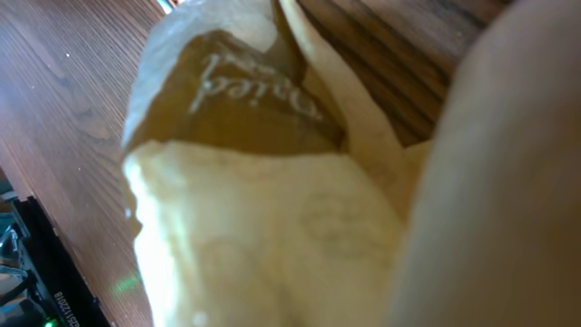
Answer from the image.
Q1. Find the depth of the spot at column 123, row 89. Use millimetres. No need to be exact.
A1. 179 mm

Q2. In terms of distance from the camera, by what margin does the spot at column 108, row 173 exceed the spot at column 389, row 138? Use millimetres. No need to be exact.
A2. 124 mm

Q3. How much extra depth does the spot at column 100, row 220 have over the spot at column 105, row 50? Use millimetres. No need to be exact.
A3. 65 mm

